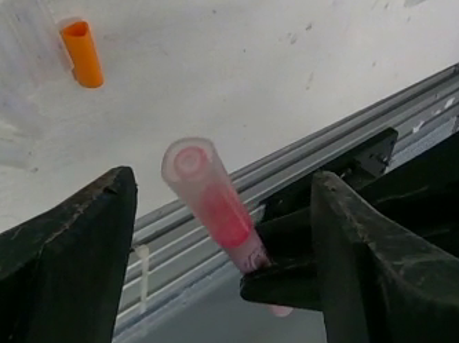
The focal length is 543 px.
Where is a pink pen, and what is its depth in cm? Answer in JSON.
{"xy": [213, 203], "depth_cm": 13.1}
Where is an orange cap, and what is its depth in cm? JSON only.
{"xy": [82, 53], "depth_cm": 23.9}
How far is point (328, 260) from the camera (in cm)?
11.9
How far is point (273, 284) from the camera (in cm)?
16.3
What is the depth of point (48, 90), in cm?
24.9
